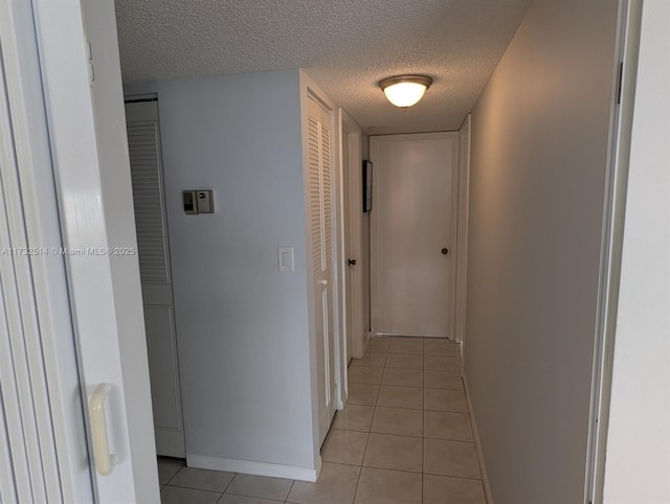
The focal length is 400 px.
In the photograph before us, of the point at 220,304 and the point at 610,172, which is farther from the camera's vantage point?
the point at 220,304

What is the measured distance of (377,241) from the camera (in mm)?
4203

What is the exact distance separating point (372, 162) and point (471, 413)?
251 centimetres

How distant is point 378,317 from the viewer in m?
4.34

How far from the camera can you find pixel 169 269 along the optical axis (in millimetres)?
2217

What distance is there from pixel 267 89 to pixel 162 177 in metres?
0.74

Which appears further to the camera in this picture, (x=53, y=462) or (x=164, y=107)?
(x=164, y=107)

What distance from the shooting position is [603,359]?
75 cm

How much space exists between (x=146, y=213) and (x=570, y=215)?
2.04 m

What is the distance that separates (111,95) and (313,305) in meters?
1.61

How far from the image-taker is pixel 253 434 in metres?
2.21

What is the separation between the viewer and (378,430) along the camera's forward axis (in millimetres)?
2613

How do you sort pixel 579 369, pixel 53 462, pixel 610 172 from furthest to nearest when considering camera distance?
pixel 579 369, pixel 610 172, pixel 53 462

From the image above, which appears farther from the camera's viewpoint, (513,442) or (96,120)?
(513,442)

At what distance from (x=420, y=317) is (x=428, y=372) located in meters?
0.90

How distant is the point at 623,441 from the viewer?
0.74 meters

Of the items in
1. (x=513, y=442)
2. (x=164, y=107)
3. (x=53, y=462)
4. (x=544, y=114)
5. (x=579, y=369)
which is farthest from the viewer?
(x=164, y=107)

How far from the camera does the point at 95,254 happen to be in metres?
0.63

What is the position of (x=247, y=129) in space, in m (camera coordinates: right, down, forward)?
(-0.44, -0.62, 2.01)

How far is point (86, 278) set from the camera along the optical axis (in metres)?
0.62

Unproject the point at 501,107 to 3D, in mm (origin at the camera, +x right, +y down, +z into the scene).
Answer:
(737, -640, 1757)

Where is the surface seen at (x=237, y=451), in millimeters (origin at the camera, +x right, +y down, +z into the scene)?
(-553, 1126, 2246)

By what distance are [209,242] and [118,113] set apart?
1.46 m
